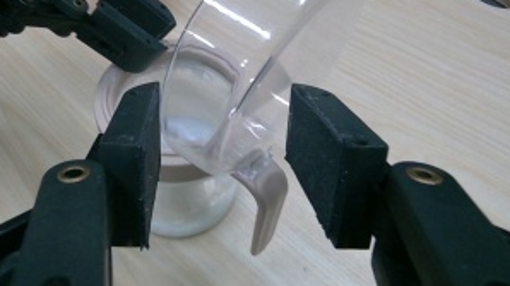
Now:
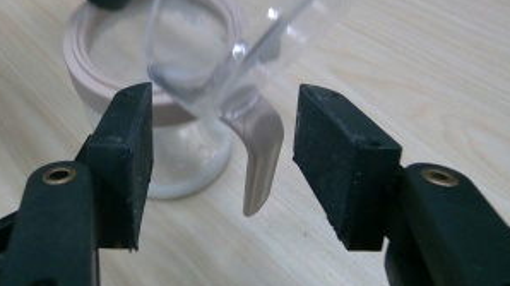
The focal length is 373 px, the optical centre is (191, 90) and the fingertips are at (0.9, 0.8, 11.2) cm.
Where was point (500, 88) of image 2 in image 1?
[476, 128]
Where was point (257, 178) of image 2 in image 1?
[265, 224]
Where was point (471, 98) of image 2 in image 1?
[451, 138]
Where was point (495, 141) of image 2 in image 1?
[473, 179]
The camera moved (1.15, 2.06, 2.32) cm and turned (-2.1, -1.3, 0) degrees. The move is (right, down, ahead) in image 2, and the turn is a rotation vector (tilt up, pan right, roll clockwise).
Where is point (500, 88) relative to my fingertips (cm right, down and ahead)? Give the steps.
Match in image 1: (476, 128)
Lens distortion: small
Without the rotation = (476, 128) rotated by (2.1, 1.3, 0) degrees = (489, 115)
Shift in y = 115 - 88 = 27 px
Pixels from centre = 115 - 90 = 25 px
Depth = (focal length * move down - pixels from centre * move ahead) / shift = (373 * 2.06 - 25 * 2.32) / 27 = (768.38 - 58) / 27 = 710.38 / 27 = 26.3 cm
Right of the camera: about 22.1 cm
Down from the camera: about -0.1 cm
Offset = (right, down, depth) - fingertips = (22.1, -0.1, 26.3) - (0.9, 0.8, 11.2) = (21.2, -0.9, 15.1) cm
If I closed now, would that point be between the fingertips? no
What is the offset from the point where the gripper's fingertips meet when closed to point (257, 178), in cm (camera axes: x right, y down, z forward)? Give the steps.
Match in image 1: (265, 224)
Lens distortion: small
Without the rotation = (265, 224) rotated by (2.1, 1.3, 0) degrees = (273, 209)
Shift in y = 209 - 178 = 31 px
Pixels from centre = 209 - 90 = 119 px
Depth = (focal length * move down - pixels from centre * move ahead) / shift = (373 * 2.06 - 119 * 2.32) / 31 = (768.38 - 276.08) / 31 = 492.3 / 31 = 15.9 cm
Right of the camera = (x - centre x) * depth / focal length = (257 - 191) * 15.9 / 373 = 2.8 cm
Down from the camera = (y - centre y) * depth / focal length = (178 - 90) * 15.9 / 373 = 3.8 cm
Offset = (right, down, depth) - fingertips = (2.8, 3.8, 15.9) - (0.9, 0.8, 11.2) = (1.9, 3.0, 4.7) cm
If I closed now, would that point be between the fingertips? no
